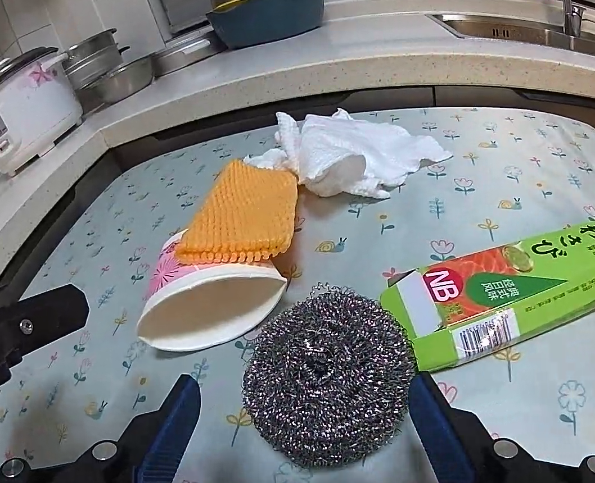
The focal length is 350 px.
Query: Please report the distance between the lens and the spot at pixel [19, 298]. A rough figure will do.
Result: 33cm
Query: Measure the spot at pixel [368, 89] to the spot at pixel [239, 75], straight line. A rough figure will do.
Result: 17cm
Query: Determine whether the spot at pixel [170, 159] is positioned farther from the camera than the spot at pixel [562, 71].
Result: yes
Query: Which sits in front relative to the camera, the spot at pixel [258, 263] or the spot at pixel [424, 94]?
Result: the spot at pixel [258, 263]
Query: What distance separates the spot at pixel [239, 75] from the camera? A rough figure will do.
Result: 44cm
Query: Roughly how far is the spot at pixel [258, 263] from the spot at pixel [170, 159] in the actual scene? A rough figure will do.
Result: 34cm
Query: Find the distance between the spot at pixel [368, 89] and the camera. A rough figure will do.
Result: 40cm
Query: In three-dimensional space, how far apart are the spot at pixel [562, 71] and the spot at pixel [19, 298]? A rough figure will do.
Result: 72cm
